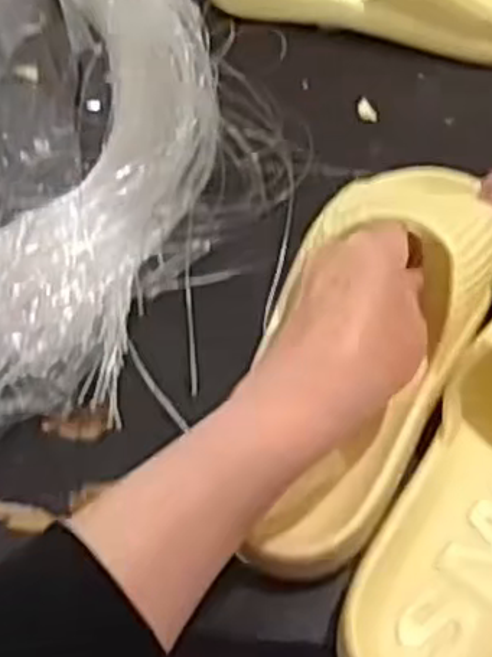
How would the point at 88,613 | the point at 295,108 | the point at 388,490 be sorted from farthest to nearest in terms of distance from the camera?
the point at 295,108 → the point at 388,490 → the point at 88,613

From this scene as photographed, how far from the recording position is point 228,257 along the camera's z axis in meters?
0.517

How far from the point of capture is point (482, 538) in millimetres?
421

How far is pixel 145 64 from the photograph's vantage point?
0.585 metres

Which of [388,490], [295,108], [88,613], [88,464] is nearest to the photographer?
[88,613]

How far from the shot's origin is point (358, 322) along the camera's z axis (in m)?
0.392

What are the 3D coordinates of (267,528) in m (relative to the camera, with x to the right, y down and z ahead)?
(0.010, 0.083, 0.422)

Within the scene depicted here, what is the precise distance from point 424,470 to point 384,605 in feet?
0.199

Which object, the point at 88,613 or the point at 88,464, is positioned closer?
the point at 88,613

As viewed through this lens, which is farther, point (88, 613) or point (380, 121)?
point (380, 121)

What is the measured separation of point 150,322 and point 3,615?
0.561 feet

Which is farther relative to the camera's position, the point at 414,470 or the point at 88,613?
the point at 414,470

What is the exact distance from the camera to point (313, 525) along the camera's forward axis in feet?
1.377

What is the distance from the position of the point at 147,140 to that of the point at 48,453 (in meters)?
0.200

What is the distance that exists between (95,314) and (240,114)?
0.169 metres

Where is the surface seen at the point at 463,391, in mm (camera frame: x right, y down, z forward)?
(102, 29, 441)

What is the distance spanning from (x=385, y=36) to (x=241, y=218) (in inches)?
7.70

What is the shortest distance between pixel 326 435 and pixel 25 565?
11.8 centimetres

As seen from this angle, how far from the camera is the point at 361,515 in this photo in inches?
16.50

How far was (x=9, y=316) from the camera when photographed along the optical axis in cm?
46.1

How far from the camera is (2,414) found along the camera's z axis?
0.452 m

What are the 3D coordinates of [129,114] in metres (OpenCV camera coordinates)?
(-0.073, -0.134, 0.579)

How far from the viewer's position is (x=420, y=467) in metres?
0.432
